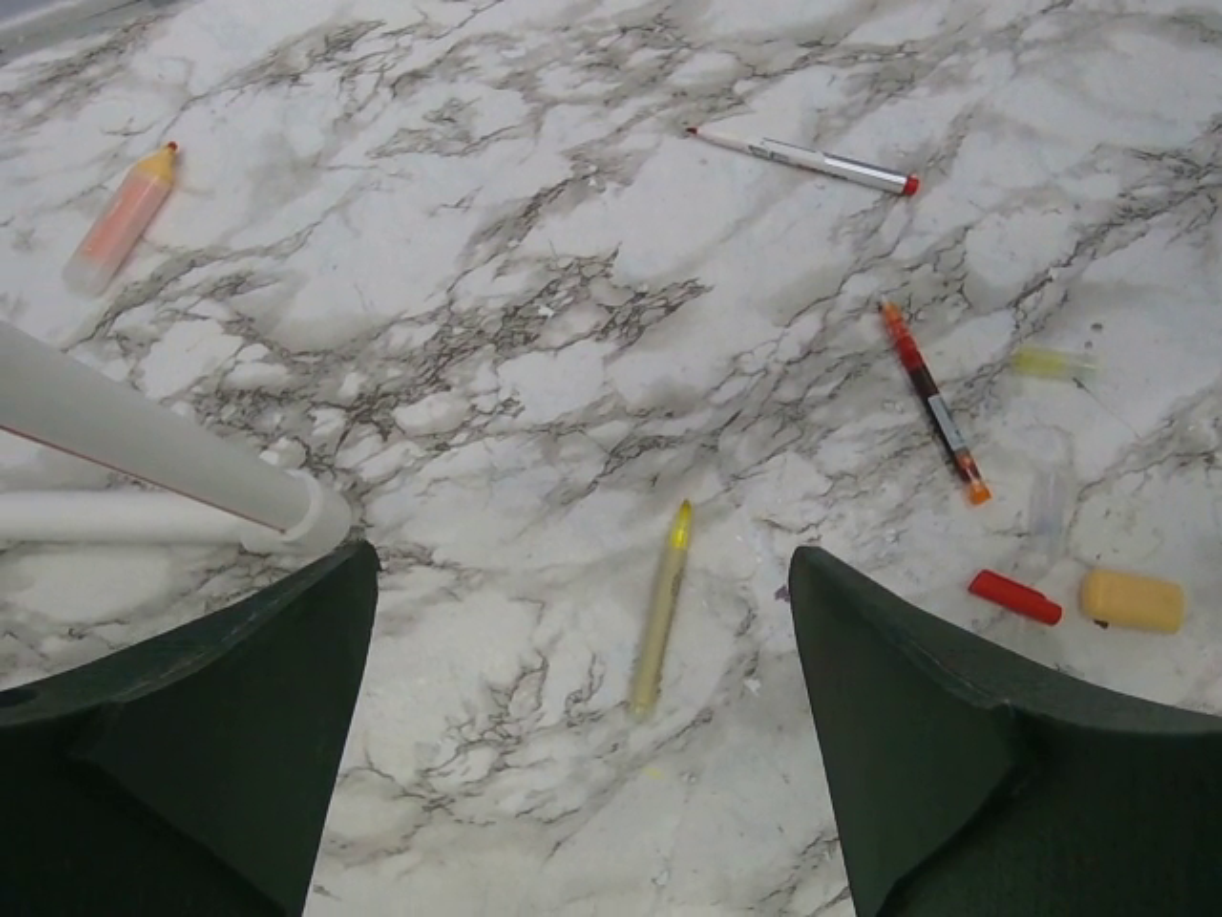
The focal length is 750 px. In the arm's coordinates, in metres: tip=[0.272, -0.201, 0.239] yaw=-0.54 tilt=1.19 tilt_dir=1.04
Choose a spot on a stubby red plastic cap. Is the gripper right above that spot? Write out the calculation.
Stubby red plastic cap: at (1007, 593)
Spot straight below the gripper: (616, 648)
Error right in the picture ≈ 0.187 m
Error up in the picture ≈ 0.023 m
Picture right, in the arm's axes = (cos(yaw), sin(yaw)) = (cos(-0.54), sin(-0.54)) = (0.858, -0.514)
Picture up, in the arm's axes = (-sin(yaw), cos(yaw)) = (0.514, 0.858)
Move = error right × picture right + error up × picture up = 0.187 × (0.858, -0.514) + 0.023 × (0.514, 0.858) = (0.172, -0.076) m
Target = tip + move = (0.272, -0.201) + (0.172, -0.076) = (0.444, -0.277) m
Length of the move = √(0.172² + (-0.076)²) = 0.188 m
Lined up (within 0.02 m)? 0.188 ≥ 0.02, so no
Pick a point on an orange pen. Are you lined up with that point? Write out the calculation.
Orange pen: at (96, 262)
Spot straight below the gripper: (616, 648)
Error right in the picture ≈ -0.292 m
Error up in the picture ≈ 0.212 m
Picture right, in the arm's axes = (cos(yaw), sin(yaw)) = (cos(-0.54), sin(-0.54)) = (0.858, -0.514)
Picture up, in the arm's axes = (-sin(yaw), cos(yaw)) = (0.514, 0.858)
Move = error right × picture right + error up × picture up = -0.292 × (0.858, -0.514) + 0.212 × (0.514, 0.858) = (-0.142, 0.332) m
Target = tip + move = (0.272, -0.201) + (-0.142, 0.332) = (0.130, 0.131) m
Length of the move = √((-0.142)² + 0.332²) = 0.361 m
Lined up (within 0.02 m)? 0.361 ≥ 0.02, so no
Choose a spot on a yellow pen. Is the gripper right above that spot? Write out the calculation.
Yellow pen: at (646, 679)
Spot straight below the gripper: (616, 648)
Error right in the picture ≈ 0.015 m
Error up in the picture ≈ -0.015 m
Picture right, in the arm's axes = (cos(yaw), sin(yaw)) = (cos(-0.54), sin(-0.54)) = (0.858, -0.514)
Picture up, in the arm's axes = (-sin(yaw), cos(yaw)) = (0.514, 0.858)
Move = error right × picture right + error up × picture up = 0.015 × (0.858, -0.514) + (-0.015) × (0.514, 0.858) = (0.005, -0.021) m
Target = tip + move = (0.272, -0.201) + (0.005, -0.021) = (0.277, -0.222) m
Length of the move = √(0.005² + (-0.021)²) = 0.022 m
Lined up (within 0.02 m)? 0.022 ≥ 0.02, so no
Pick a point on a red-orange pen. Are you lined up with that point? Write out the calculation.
Red-orange pen: at (957, 447)
Spot straight below the gripper: (616, 648)
Error right in the picture ≈ 0.173 m
Error up in the picture ≈ 0.095 m
Picture right, in the arm's axes = (cos(yaw), sin(yaw)) = (cos(-0.54), sin(-0.54)) = (0.858, -0.514)
Picture up, in the arm's axes = (-sin(yaw), cos(yaw)) = (0.514, 0.858)
Move = error right × picture right + error up × picture up = 0.173 × (0.858, -0.514) + 0.095 × (0.514, 0.858) = (0.197, -0.007) m
Target = tip + move = (0.272, -0.201) + (0.197, -0.007) = (0.469, -0.208) m
Length of the move = √(0.197² + (-0.007)²) = 0.197 m
Lined up (within 0.02 m)? 0.197 ≥ 0.02, so no
